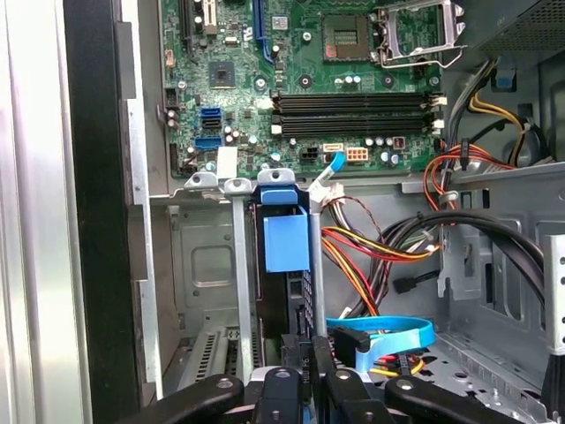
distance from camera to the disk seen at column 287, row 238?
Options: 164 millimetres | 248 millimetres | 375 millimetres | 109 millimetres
164 millimetres
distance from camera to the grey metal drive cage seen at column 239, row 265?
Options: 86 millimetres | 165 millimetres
165 millimetres
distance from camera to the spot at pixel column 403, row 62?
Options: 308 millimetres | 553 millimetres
308 millimetres
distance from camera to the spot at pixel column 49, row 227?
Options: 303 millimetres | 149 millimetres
303 millimetres
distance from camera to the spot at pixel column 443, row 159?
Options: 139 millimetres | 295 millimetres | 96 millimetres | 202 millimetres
295 millimetres
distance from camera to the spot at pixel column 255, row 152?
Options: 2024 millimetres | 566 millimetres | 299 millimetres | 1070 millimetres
299 millimetres
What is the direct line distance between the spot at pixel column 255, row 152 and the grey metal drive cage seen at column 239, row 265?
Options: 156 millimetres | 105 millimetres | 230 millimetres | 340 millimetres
156 millimetres
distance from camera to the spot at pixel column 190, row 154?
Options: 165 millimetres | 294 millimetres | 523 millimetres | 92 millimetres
294 millimetres
